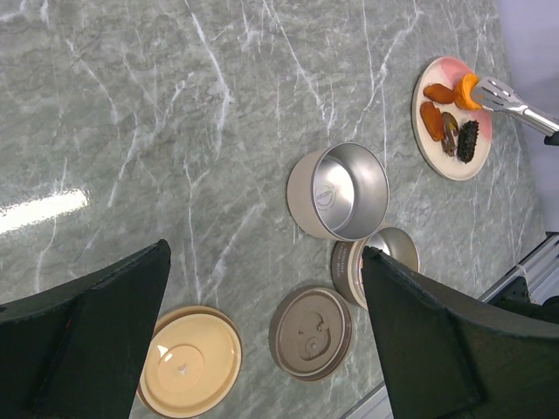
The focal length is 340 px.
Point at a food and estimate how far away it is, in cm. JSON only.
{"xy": [439, 93], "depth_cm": 54.5}
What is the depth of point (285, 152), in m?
0.43
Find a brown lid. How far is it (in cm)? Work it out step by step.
Pixel: (311, 327)
Edges: (304, 379), (317, 287)
Span in pixels = √((317 − 304)² + (379 − 287)²) = 93 px
Physical span ≈ 11.5 cm
Distance from the camera = focal length × physical span / span in pixels = 340 × 11.5 / 93 = 42.0 cm
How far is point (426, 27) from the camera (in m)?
0.57
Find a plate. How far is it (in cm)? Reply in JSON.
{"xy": [445, 70], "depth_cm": 57.3}
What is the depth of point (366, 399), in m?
0.48
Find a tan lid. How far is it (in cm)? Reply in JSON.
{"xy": [193, 360], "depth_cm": 35.3}
